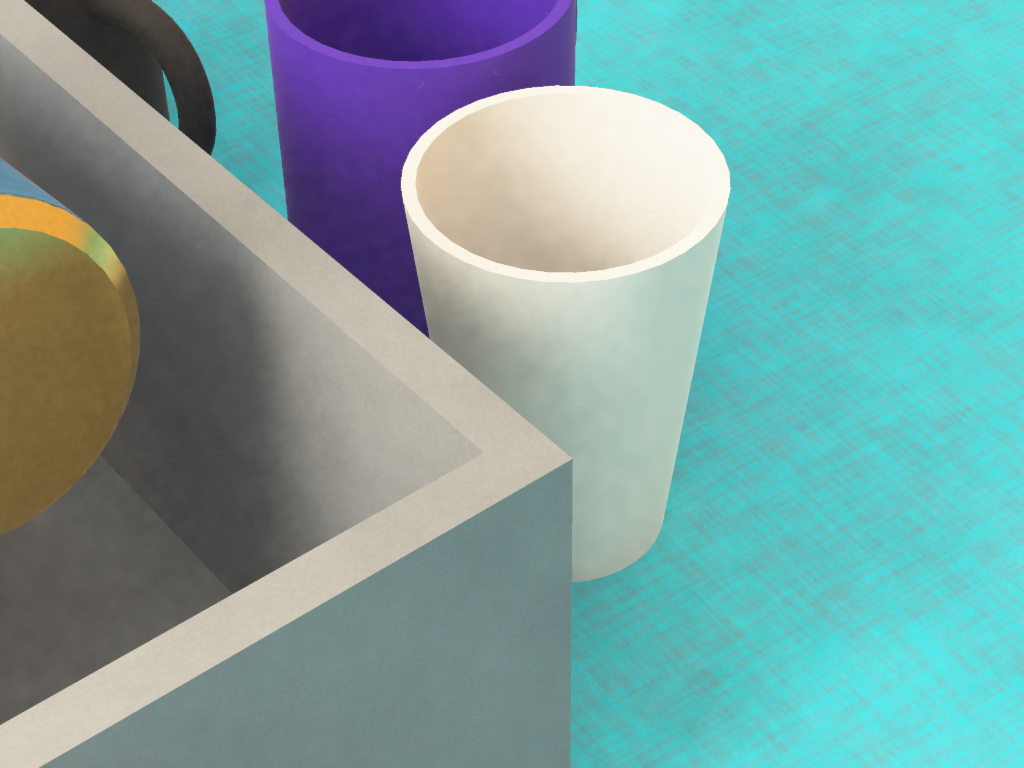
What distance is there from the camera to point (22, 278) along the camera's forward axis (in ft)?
1.121

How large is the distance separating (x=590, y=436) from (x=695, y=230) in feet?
0.172

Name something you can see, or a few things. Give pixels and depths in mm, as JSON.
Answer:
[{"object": "cup", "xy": [580, 328], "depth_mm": 418}]

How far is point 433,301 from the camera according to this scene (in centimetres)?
43.5

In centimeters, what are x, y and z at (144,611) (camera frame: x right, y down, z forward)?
(-8.3, 5.2, 47.2)

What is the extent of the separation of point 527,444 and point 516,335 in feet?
0.270

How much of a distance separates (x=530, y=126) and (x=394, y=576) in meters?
0.163

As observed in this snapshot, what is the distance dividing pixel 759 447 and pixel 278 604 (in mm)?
220

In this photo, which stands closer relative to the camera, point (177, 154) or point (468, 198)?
point (177, 154)

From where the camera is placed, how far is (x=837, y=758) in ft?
1.453

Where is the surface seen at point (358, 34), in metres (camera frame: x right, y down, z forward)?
(-0.039, -0.088, 0.523)

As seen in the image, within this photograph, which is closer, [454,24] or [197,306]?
[197,306]

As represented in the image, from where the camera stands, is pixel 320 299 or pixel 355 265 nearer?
pixel 320 299

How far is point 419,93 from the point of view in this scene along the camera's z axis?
0.459m

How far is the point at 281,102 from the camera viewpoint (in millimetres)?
486

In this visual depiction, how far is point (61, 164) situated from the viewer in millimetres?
442

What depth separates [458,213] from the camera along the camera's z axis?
1.513 ft

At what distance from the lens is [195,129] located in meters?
0.543
